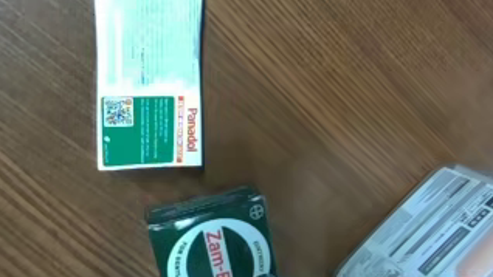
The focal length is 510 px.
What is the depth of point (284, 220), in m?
0.294
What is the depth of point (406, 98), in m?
0.290
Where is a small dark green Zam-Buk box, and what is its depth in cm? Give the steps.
Position in the image: (210, 234)
Opposite edges: (158, 268), (270, 242)
Size in pixels = √((270 - 158)² + (268 - 242)²) = 115 px
Physical size ≈ 6.0 cm
Depth = focal length · physical size / size in pixels = 510 · 6.0 / 115 = 26.6 cm
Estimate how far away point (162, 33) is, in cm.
22.9
